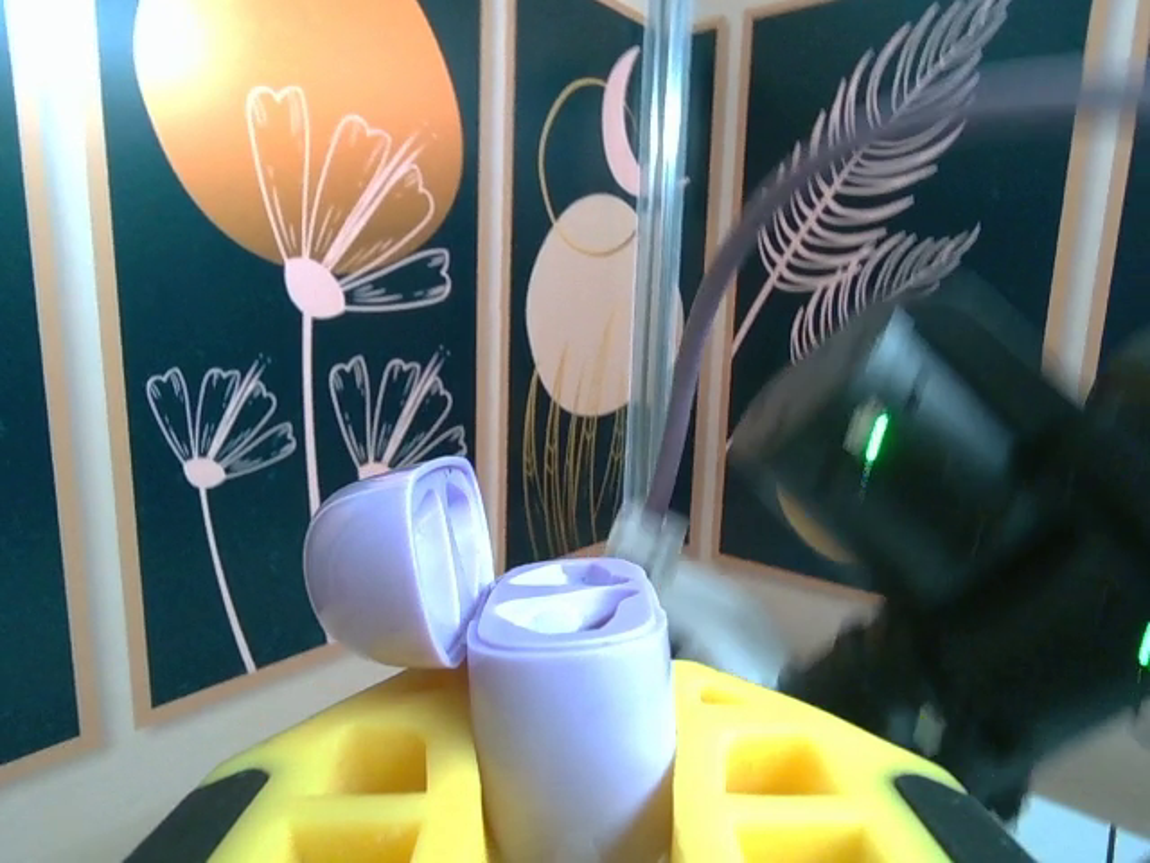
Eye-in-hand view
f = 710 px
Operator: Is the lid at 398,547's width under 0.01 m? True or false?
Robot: False
